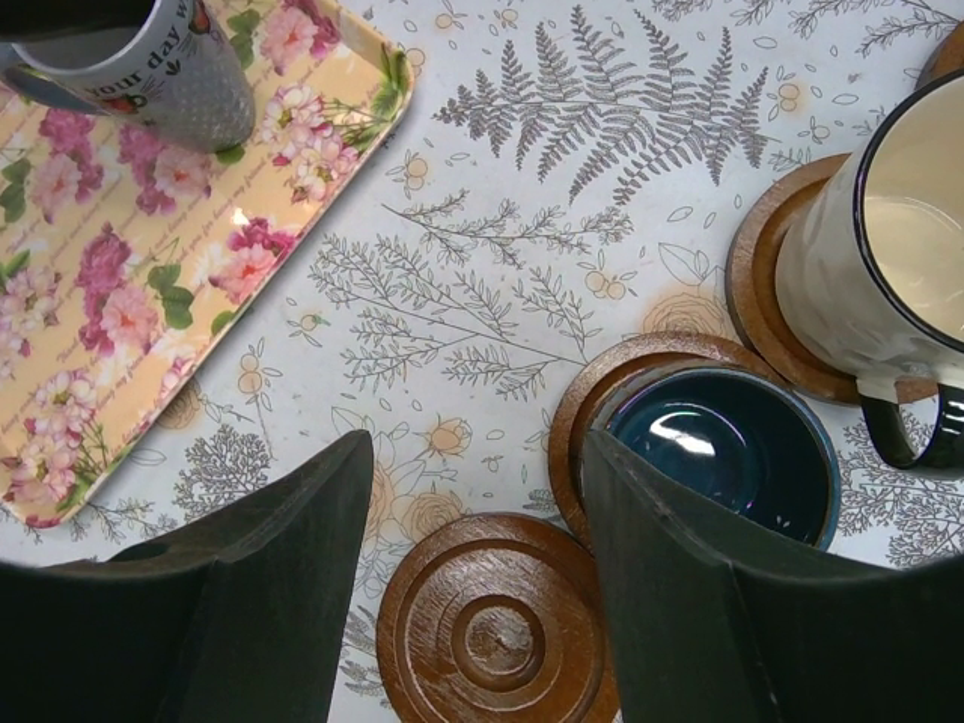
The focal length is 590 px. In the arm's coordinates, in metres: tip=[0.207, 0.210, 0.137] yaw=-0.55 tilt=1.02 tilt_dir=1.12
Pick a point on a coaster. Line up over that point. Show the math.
Coaster: at (490, 616)
Spot straight below the gripper: (525, 449)
Error right in the image ≈ -0.015 m
Error up in the image ≈ -0.073 m
Image right, in the arm's axes = (cos(yaw), sin(yaw)) = (cos(-0.55), sin(-0.55)) = (0.853, -0.523)
Image up, in the arm's axes = (-sin(yaw), cos(yaw)) = (0.523, 0.853)
Move = error right × image right + error up × image up = -0.015 × (0.853, -0.523) + (-0.073) × (0.523, 0.853) = (-0.051, -0.054) m
Goal = tip + move = (0.207, 0.210) + (-0.051, -0.054) = (0.156, 0.156) m
Length of the move = √((-0.051)² + (-0.054)²) = 0.074 m
Lined up before the move (within 0.02 m)? 0.074 ≥ 0.02, so no
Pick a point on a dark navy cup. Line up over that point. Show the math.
Dark navy cup: at (717, 428)
Spot straight below the gripper: (525, 449)
Error right in the image ≈ 0.081 m
Error up in the image ≈ 0.008 m
Image right, in the arm's axes = (cos(yaw), sin(yaw)) = (cos(-0.55), sin(-0.55)) = (0.853, -0.523)
Image up, in the arm's axes = (-sin(yaw), cos(yaw)) = (0.523, 0.853)
Move = error right × image right + error up × image up = 0.081 × (0.853, -0.523) + 0.008 × (0.523, 0.853) = (0.073, -0.036) m
Goal = tip + move = (0.207, 0.210) + (0.073, -0.036) = (0.280, 0.174) m
Length of the move = √(0.073² + (-0.036)²) = 0.081 m
Lined up before the move (within 0.02 m)? 0.081 ≥ 0.02, so no
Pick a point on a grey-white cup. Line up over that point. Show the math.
Grey-white cup: at (169, 76)
Spot straight below the gripper: (525, 449)
Error right in the image ≈ -0.136 m
Error up in the image ≈ 0.148 m
Image right, in the arm's axes = (cos(yaw), sin(yaw)) = (cos(-0.55), sin(-0.55)) = (0.853, -0.523)
Image up, in the arm's axes = (-sin(yaw), cos(yaw)) = (0.523, 0.853)
Move = error right × image right + error up × image up = -0.136 × (0.853, -0.523) + 0.148 × (0.523, 0.853) = (-0.039, 0.197) m
Goal = tip + move = (0.207, 0.210) + (-0.039, 0.197) = (0.168, 0.407) m
Length of the move = √((-0.039)² + 0.197²) = 0.201 m
Lined up before the move (within 0.02 m)? 0.201 ≥ 0.02, so no
